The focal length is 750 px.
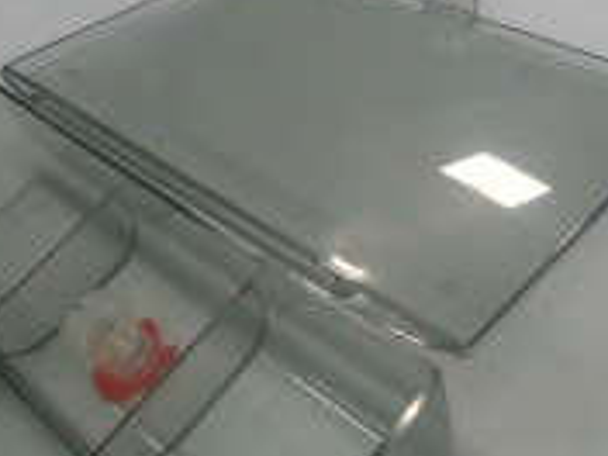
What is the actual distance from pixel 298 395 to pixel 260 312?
0.092 feet

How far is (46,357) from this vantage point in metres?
0.227

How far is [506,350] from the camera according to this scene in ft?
0.635

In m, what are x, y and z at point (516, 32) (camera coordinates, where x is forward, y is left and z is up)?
(0.255, -0.072, 0.066)

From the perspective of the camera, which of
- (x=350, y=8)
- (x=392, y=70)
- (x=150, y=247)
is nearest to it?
(x=150, y=247)

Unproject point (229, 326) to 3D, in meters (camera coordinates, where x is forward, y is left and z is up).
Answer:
(0.216, 0.021, -0.028)

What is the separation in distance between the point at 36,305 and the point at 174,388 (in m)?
0.060

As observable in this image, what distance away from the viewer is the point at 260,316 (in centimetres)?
21.5

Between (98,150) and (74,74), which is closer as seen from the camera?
(98,150)

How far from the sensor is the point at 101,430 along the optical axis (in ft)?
0.687

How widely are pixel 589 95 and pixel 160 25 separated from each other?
0.170 m

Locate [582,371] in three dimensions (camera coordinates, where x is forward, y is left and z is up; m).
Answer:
(0.186, -0.068, -0.035)

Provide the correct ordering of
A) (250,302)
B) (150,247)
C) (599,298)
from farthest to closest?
(150,247), (250,302), (599,298)

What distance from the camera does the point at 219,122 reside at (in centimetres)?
26.7

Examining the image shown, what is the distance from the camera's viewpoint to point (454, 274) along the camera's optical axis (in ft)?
0.689

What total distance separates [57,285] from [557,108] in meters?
0.167

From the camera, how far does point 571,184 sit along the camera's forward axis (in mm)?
217

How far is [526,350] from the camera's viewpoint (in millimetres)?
192

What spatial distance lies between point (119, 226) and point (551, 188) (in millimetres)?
136

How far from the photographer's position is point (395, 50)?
0.265 m

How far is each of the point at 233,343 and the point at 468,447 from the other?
0.070 meters

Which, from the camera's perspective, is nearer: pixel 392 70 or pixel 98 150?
pixel 98 150
